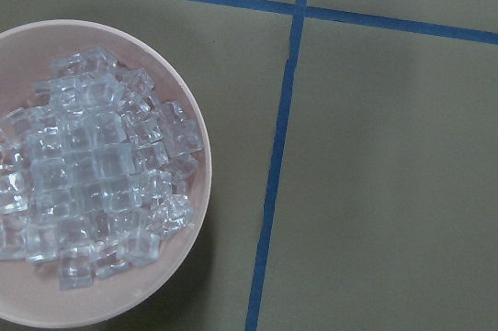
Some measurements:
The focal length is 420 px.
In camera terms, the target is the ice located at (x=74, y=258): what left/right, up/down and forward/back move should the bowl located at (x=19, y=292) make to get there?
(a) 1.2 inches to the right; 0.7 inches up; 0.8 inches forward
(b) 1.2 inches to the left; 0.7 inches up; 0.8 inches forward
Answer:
a
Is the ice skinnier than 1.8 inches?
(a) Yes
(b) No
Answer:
a
